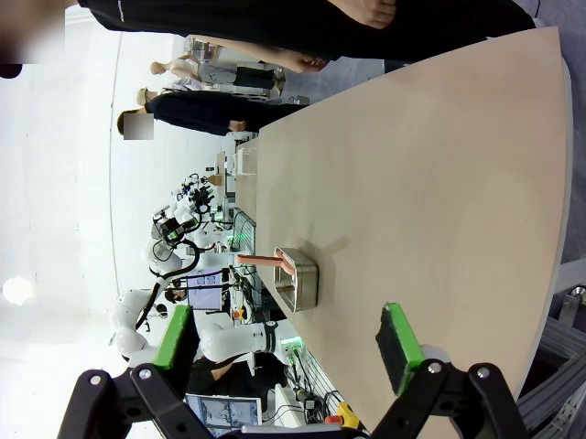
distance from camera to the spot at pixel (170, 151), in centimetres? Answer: Around 467.6 centimetres
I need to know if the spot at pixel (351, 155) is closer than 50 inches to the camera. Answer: Yes
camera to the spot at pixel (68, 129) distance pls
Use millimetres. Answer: Around 3968 millimetres
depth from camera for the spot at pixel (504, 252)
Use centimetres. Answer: Around 28.1 centimetres
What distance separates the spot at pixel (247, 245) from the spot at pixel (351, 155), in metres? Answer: Around 1.918 metres
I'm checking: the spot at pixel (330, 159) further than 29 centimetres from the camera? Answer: Yes
